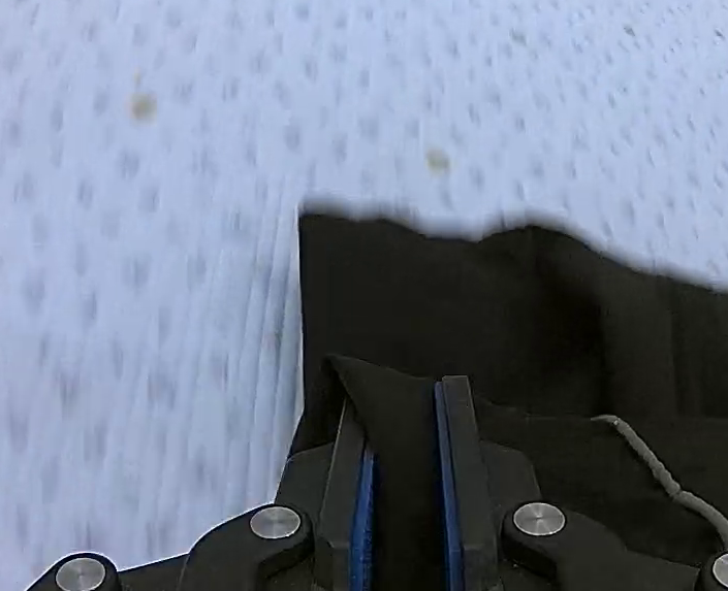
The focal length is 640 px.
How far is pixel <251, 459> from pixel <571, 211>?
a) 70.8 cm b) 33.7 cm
b
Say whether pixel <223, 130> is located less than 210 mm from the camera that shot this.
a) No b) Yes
a
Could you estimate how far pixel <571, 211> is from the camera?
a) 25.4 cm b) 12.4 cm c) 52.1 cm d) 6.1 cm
c
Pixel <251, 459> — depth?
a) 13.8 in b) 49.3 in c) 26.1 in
a
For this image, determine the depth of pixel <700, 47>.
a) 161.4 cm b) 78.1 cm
b
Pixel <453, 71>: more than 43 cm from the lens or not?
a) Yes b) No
a
